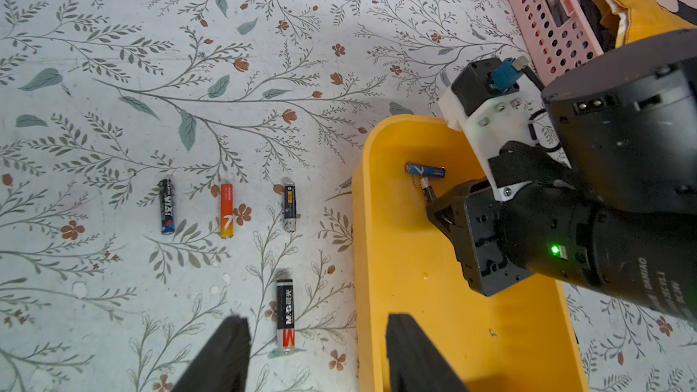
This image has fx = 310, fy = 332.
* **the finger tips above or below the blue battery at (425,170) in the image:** below
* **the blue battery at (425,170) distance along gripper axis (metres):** 0.219
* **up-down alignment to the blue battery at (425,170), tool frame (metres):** down: 0.073
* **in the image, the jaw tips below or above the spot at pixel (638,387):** above
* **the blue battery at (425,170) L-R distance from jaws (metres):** right: 0.102
